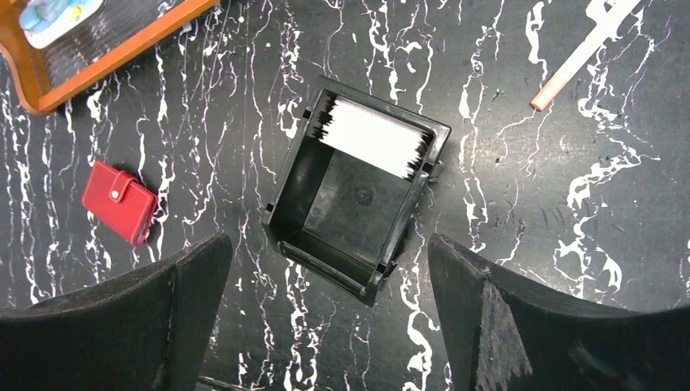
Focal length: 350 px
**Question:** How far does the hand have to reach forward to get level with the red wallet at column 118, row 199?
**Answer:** The red wallet at column 118, row 199 is 21.5 cm ahead.

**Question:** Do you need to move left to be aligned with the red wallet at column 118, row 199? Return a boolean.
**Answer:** True

